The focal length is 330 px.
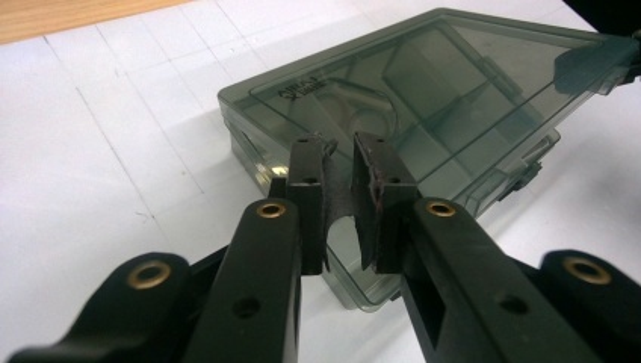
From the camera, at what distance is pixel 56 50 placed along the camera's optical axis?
217 millimetres

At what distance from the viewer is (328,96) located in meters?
0.20

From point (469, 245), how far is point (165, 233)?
166mm

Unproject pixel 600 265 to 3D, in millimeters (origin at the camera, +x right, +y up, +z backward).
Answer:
(53, -16, -61)

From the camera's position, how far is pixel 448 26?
0.839ft

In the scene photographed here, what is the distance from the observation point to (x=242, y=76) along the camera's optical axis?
243 millimetres

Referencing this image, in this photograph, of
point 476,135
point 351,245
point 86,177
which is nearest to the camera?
point 351,245

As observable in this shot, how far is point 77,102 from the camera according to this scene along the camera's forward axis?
0.20m

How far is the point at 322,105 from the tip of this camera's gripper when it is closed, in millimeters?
96

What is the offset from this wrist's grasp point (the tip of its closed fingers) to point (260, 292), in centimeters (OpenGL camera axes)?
(-1.5, -2.4, 5.2)

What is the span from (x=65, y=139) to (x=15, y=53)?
7.4 centimetres

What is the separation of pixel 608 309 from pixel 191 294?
72 mm

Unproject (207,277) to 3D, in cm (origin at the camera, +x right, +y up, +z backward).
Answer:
(-2.4, -2.0, -6.8)

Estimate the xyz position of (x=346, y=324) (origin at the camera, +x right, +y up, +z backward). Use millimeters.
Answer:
(15, -80, -184)

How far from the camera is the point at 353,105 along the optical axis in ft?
0.66

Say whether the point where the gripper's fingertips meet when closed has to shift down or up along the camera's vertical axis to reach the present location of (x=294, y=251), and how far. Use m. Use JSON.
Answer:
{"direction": "down", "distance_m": 0.019}

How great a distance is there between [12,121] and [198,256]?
0.14 meters

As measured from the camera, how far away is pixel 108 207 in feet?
0.60

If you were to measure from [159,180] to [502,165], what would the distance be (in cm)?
20.9

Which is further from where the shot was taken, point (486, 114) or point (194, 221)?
point (486, 114)

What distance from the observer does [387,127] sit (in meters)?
0.20

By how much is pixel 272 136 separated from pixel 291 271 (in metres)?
0.12

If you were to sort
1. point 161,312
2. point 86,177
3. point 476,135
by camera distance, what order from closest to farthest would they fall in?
point 161,312 < point 86,177 < point 476,135

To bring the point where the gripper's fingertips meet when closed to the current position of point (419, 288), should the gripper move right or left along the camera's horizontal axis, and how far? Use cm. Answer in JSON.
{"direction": "right", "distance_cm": 2.0}

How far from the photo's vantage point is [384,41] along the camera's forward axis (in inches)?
9.15

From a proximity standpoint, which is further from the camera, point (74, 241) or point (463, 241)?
point (74, 241)
